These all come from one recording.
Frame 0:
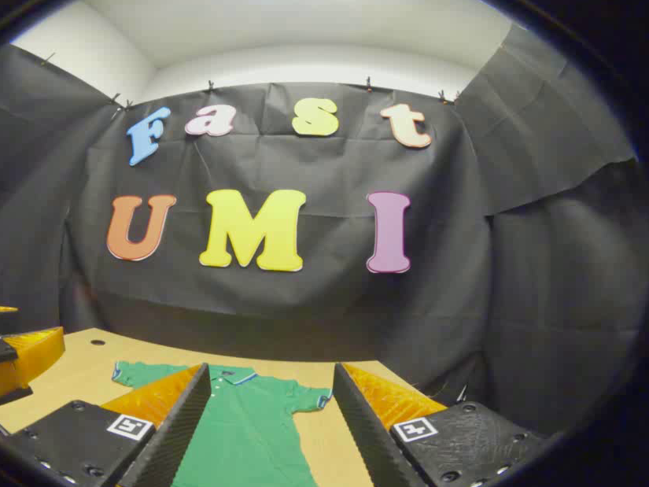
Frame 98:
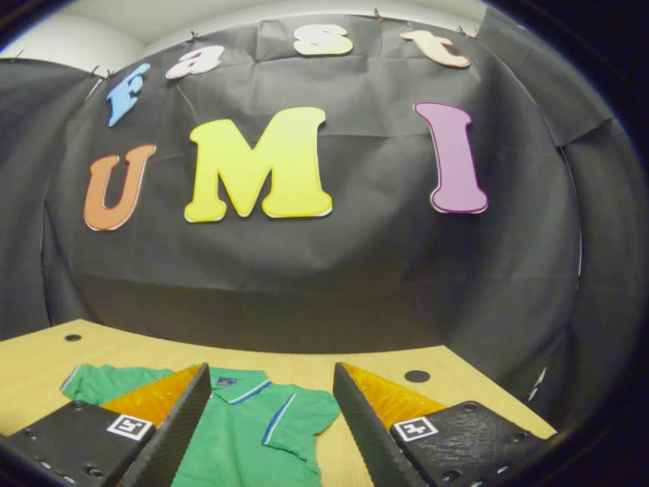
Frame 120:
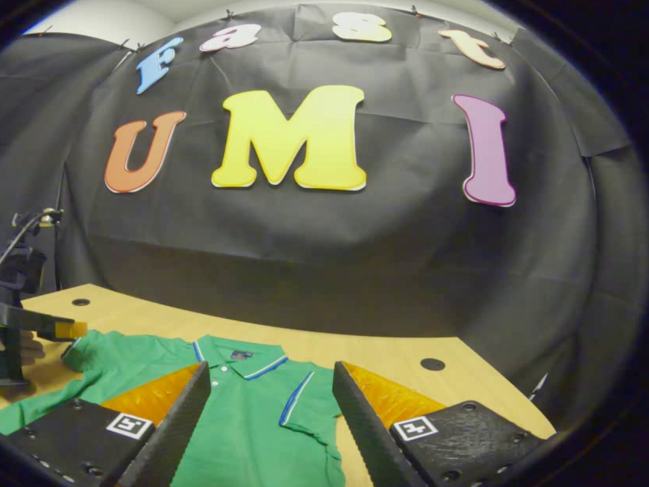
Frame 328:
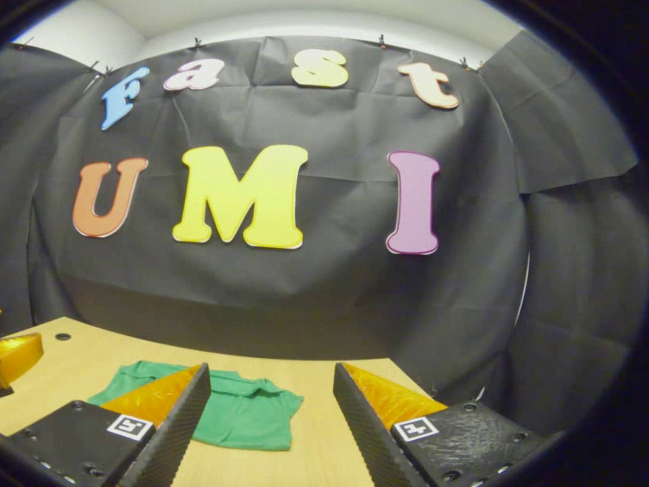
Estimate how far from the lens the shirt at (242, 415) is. around 35.1cm
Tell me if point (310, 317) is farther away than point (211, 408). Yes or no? yes
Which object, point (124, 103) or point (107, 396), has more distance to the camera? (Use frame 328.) point (124, 103)
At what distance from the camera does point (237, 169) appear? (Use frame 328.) around 64.2cm
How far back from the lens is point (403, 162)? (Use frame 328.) around 63.1cm
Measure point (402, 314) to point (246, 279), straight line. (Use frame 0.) around 56.0cm
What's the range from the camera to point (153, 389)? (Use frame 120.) around 8.1cm
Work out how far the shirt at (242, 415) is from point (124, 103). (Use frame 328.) around 127.8cm
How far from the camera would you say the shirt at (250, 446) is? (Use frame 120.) around 18.6cm
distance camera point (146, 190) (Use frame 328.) around 60.0cm
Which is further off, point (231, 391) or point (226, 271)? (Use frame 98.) point (226, 271)
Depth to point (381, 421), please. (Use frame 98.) around 7.6cm
